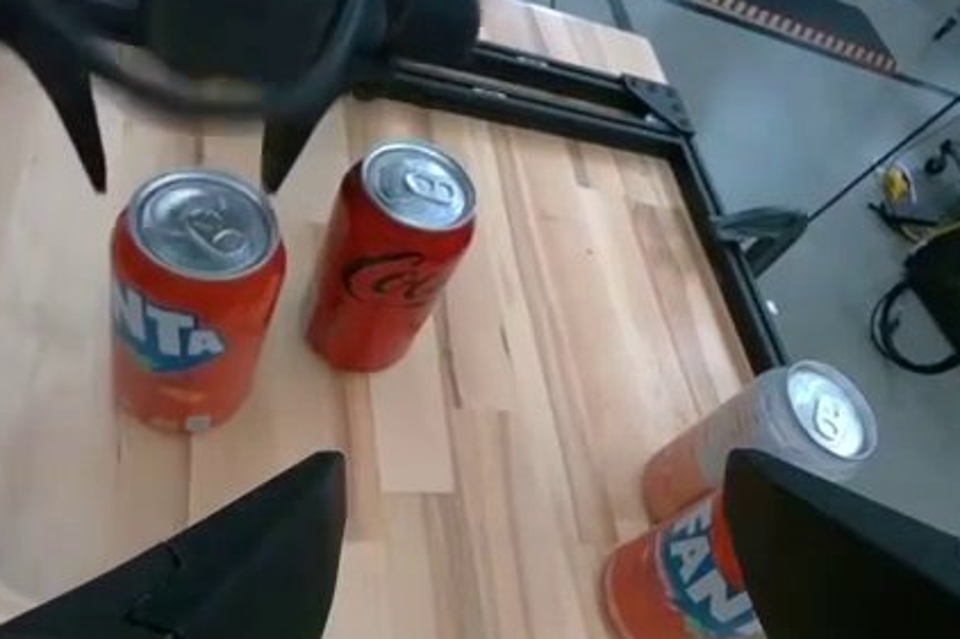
Hey, quick question: would the Fanta can at (196, 299) be narrow enough for the gripper if the fingers open to 4 cm?
(A) No
(B) Yes
(A) No
Tell me whether the red Coca-Cola can at (390, 255) is left or right of the Fanta can at (196, 299) in the image.
(A) left
(B) right
(B) right
Would the gripper, opening to 3 cm, be too small for the red Coca-Cola can at (390, 255)?
(A) No
(B) Yes
(B) Yes
